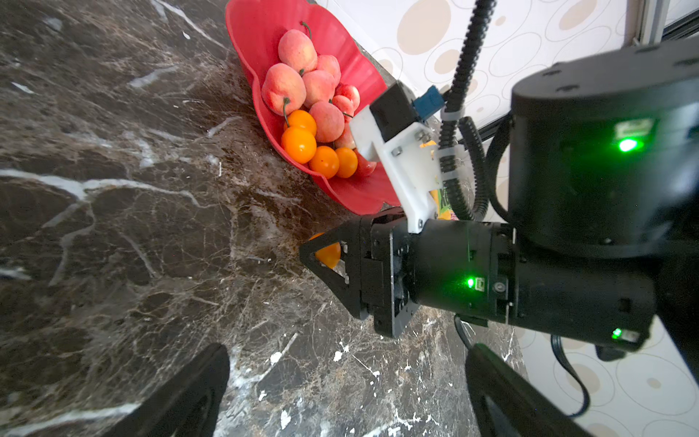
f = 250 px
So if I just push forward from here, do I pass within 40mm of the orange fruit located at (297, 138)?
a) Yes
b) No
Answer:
b) No
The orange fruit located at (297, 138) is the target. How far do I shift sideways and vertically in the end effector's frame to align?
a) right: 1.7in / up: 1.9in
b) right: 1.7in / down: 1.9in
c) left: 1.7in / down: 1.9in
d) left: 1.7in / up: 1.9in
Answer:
d) left: 1.7in / up: 1.9in
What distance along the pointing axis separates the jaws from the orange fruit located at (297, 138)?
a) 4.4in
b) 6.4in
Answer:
b) 6.4in
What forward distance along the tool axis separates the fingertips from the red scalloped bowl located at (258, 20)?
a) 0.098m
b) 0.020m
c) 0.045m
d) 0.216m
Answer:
d) 0.216m
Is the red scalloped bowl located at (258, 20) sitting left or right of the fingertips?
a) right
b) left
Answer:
b) left
